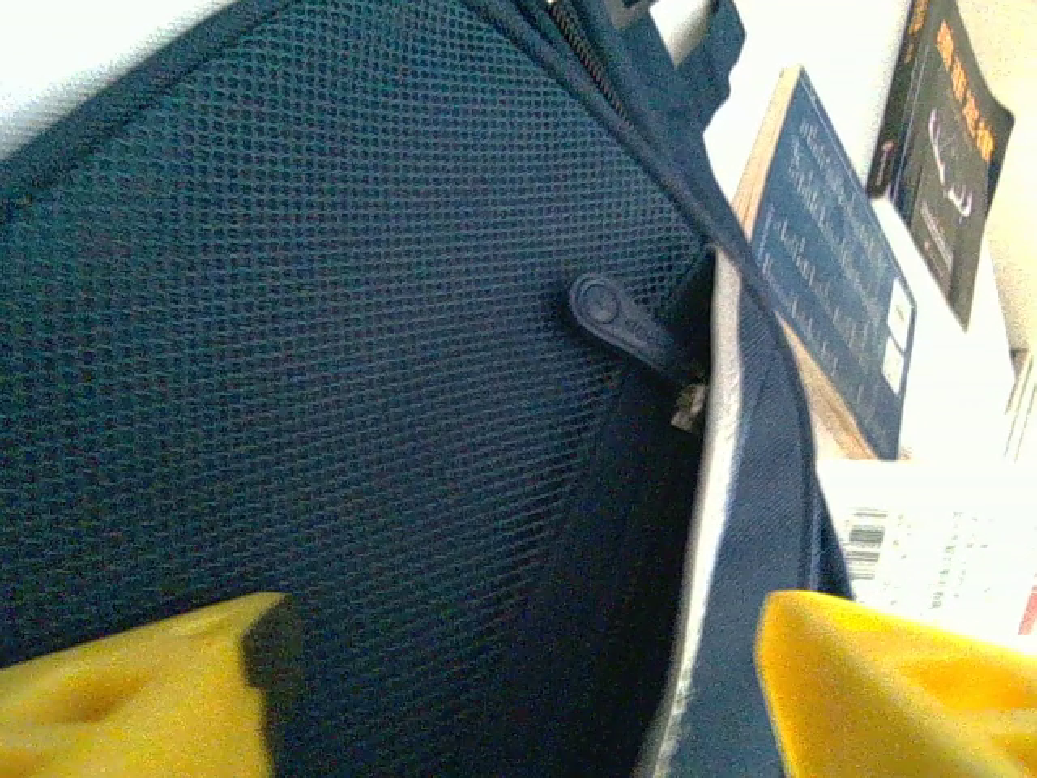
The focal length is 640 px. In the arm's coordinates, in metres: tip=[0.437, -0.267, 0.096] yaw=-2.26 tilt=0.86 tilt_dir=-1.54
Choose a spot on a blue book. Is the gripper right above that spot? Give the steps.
Blue book: at (840, 295)
Going straight down, the gripper lands at: (455, 600)
Error right in the picture: about 0.263 m
Error up in the picture: about 0.096 m
Picture right, in the arm's axes = (cos(yaw), sin(yaw)) = (cos(-2.26), sin(-2.26)) = (-0.636, -0.772)
Picture up, in the arm's axes = (-sin(yaw), cos(yaw)) = (0.772, -0.636)
Move = error right * picture right + error up * picture up = 0.263 * (-0.636, -0.772) + 0.096 * (0.772, -0.636) = (-0.093, -0.264) m
New position = tip + move = (0.437, -0.267) + (-0.093, -0.264) = (0.344, -0.531) m
Distance to move = sqrt((-0.093)^2 + (-0.264)^2) = 0.280 m
Lined up (within 0.02 m)? 0.280 >= 0.02, so no
